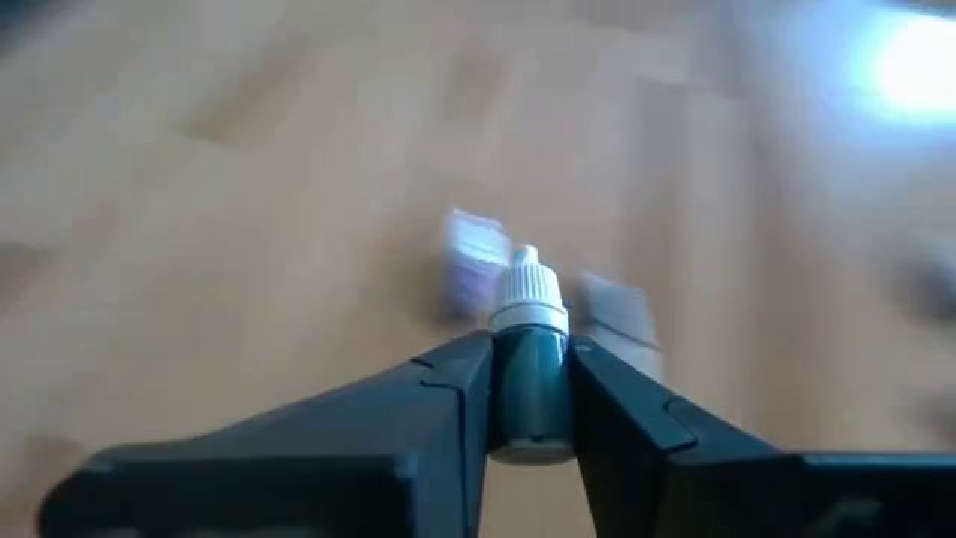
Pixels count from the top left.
Along the gripper's own axes, the bottle seen at [532, 428] is offset from the fingertips by 3 millimeters to the left, 1 millimeter down and 25 millimeters back.
